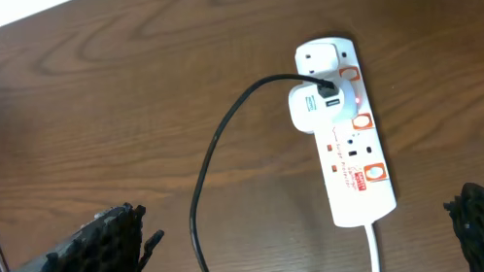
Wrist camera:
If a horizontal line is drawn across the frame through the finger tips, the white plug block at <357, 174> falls above it.
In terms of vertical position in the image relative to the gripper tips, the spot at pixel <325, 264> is further down.
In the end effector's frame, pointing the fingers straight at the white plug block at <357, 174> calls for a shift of 7.3 cm right and 12.9 cm down.
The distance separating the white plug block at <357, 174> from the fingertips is 24.6 cm.
